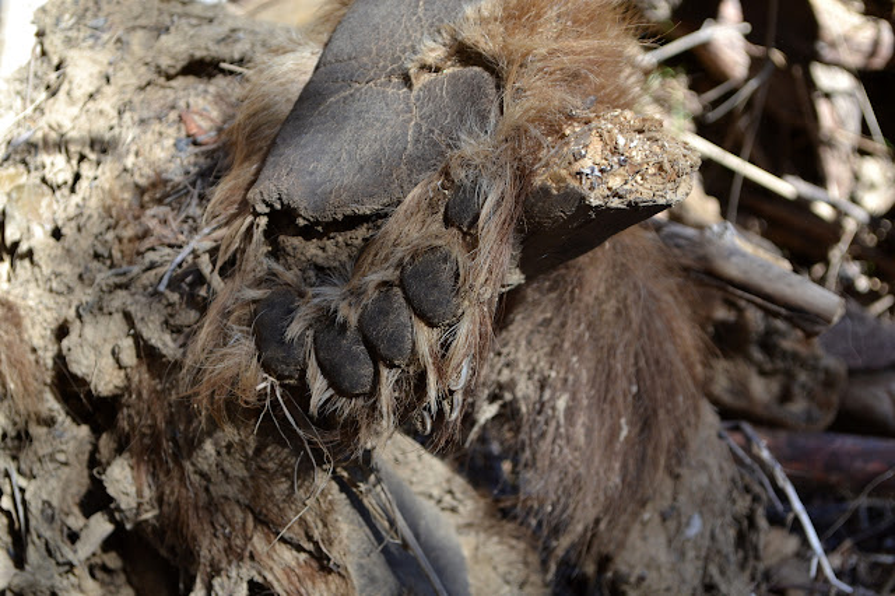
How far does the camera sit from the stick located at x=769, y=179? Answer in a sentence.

The z-distance from the camera to the stick located at x=769, y=179 is 0.640 meters.

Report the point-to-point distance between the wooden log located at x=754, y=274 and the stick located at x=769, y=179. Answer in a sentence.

Taking depth into account, the wooden log located at x=754, y=274 and the stick located at x=769, y=179 are 0.163 meters apart.

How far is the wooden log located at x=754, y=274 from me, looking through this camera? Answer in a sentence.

From the lens, the wooden log located at x=754, y=274 is about 0.492 meters away.

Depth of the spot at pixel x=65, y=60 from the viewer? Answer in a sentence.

The spot at pixel x=65, y=60 sits 0.459 meters from the camera.

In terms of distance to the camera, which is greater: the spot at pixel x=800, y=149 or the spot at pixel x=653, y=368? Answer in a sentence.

Of the spot at pixel x=800, y=149 and the spot at pixel x=653, y=368, the camera is farther from the spot at pixel x=800, y=149.

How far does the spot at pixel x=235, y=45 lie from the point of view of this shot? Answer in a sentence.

The estimated depth of the spot at pixel x=235, y=45 from the camera is 0.449 meters.

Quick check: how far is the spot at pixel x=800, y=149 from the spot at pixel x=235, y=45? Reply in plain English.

Straight-line distance, the spot at pixel x=800, y=149 to the spot at pixel x=235, y=45: 0.410 meters.

